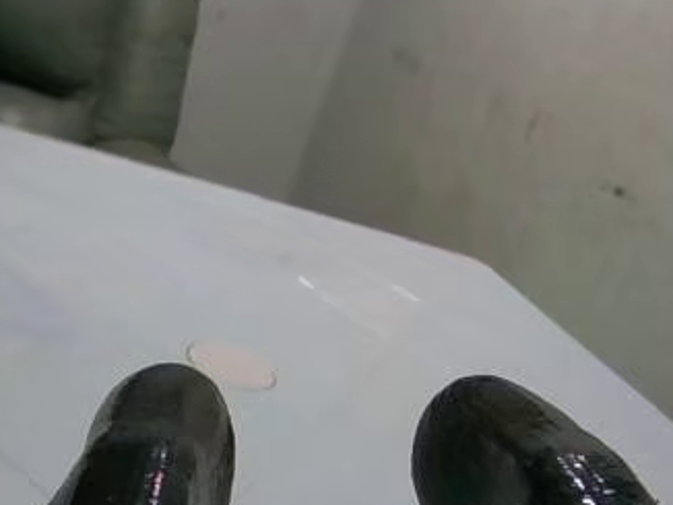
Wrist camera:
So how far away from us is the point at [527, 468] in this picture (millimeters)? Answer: roughly 77mm
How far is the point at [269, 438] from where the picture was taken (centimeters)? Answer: roughly 37.1cm
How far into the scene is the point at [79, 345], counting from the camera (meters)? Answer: roughly 0.384m
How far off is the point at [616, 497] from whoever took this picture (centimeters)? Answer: roughly 7.2cm
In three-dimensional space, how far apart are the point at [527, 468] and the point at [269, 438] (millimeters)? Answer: roughly 304mm
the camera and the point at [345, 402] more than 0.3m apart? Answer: yes
